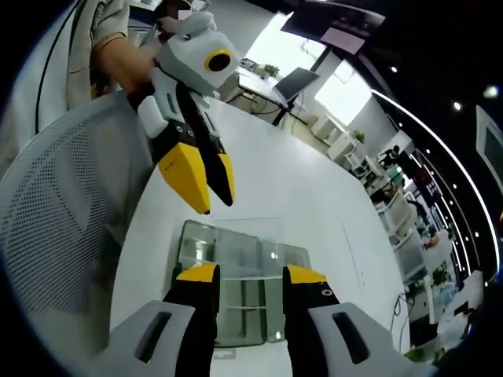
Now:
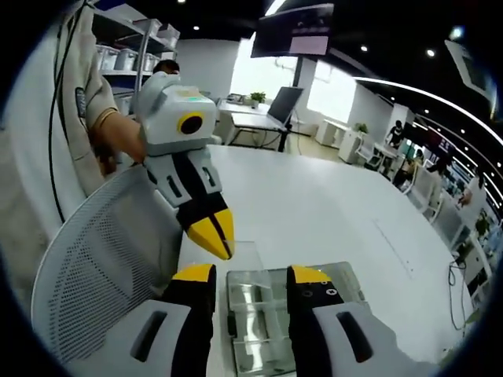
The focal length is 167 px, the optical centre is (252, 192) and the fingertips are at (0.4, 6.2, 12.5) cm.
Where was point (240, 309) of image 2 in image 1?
[189, 263]
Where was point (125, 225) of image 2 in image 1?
[98, 150]
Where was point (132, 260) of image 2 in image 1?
[94, 191]
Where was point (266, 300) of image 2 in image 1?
[217, 261]
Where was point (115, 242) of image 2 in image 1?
[82, 165]
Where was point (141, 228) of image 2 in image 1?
[114, 157]
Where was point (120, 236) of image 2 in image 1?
[89, 160]
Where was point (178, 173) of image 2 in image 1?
[178, 101]
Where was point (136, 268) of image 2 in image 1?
[96, 201]
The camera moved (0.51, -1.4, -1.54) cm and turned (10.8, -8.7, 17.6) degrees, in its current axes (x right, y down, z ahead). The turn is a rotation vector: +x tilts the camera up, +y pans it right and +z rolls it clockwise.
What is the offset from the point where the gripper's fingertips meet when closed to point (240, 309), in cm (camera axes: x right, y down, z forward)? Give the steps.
In image 1: (189, 263)
Lens distortion: too large to triangulate
Depth ≈ 17.2 cm
Right of the camera ≈ -1.4 cm
Down from the camera ≈ 14.8 cm
From the fingertips = (right, down, depth) - fingertips = (-1.4, 14.8, 17.2) - (0.4, 6.2, 12.5) = (-1.8, 8.6, 4.7) cm
Would closing now pinch that exact spot? no
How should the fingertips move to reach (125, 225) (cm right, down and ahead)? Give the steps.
In image 1: (98, 150)
Lens distortion: too large to triangulate
Depth ≈ 19.0 cm
Right of the camera ≈ -18.7 cm
Down from the camera ≈ 5.0 cm
From the fingertips = (right, down, depth) - fingertips = (-18.7, 5.0, 19.0) - (0.4, 6.2, 12.5) = (-19.1, -1.2, 6.5) cm
Would closing now pinch that exact spot? no
